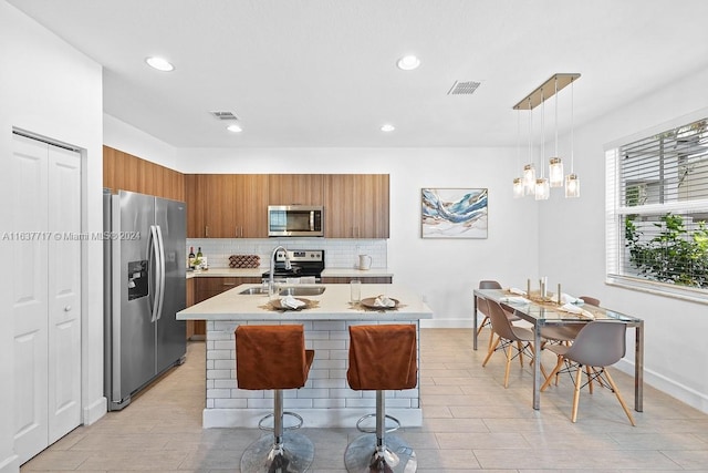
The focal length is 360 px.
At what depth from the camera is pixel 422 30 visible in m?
2.23

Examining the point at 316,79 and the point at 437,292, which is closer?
the point at 316,79

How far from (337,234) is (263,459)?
3132 mm

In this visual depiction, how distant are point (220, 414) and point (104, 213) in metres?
1.77

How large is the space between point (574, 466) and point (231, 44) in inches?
134

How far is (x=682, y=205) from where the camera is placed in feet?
10.1

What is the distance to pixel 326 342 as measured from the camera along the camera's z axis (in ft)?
8.40

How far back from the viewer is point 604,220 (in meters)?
3.89

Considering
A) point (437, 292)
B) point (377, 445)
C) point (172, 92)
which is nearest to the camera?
point (377, 445)

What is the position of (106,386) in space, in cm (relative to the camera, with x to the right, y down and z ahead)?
(-193, 117, 280)

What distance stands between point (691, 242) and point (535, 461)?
234cm

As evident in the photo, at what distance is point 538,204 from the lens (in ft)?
17.4

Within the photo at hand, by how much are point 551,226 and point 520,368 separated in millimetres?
2156

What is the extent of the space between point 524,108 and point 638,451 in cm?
294

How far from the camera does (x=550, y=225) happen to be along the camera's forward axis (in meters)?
4.95

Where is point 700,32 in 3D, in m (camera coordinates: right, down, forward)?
(2.19, -1.28, 2.26)

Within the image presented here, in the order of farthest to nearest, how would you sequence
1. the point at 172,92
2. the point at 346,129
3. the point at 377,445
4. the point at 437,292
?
the point at 437,292
the point at 346,129
the point at 172,92
the point at 377,445

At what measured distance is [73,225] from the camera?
2486 millimetres

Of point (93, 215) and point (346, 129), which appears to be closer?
point (93, 215)

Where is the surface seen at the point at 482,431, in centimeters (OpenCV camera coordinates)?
(91, 137, 252)

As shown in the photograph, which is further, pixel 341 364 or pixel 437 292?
pixel 437 292

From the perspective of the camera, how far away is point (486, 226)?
525 centimetres

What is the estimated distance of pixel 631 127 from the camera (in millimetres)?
3504
